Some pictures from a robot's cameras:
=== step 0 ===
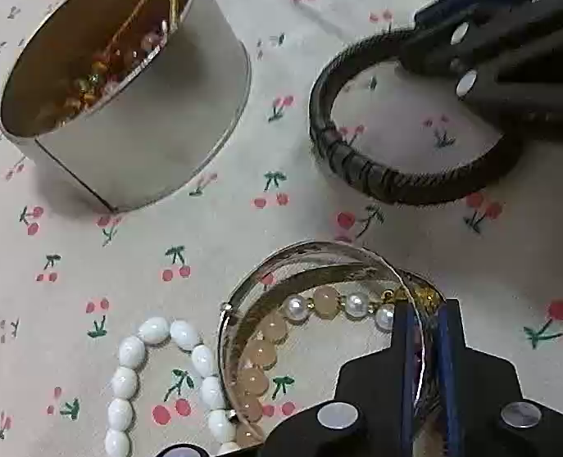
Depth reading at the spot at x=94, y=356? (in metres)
0.159

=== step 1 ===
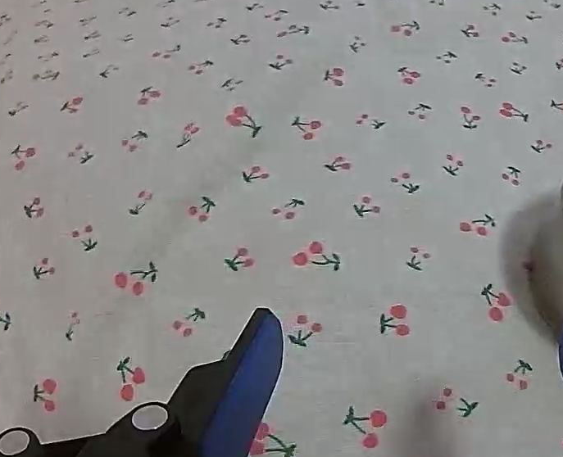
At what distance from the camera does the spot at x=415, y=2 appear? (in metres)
0.321

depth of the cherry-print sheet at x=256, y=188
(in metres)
0.235

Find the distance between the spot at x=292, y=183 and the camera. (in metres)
0.235

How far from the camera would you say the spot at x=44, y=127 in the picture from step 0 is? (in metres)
0.200

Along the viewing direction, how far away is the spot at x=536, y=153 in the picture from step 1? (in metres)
0.246

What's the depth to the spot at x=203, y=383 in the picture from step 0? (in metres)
0.147

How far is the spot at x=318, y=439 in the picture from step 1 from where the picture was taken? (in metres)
0.168

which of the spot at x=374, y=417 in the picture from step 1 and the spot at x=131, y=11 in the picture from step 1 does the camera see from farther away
spot at x=131, y=11 in the picture from step 1

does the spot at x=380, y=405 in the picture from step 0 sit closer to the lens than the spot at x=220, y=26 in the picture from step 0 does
yes

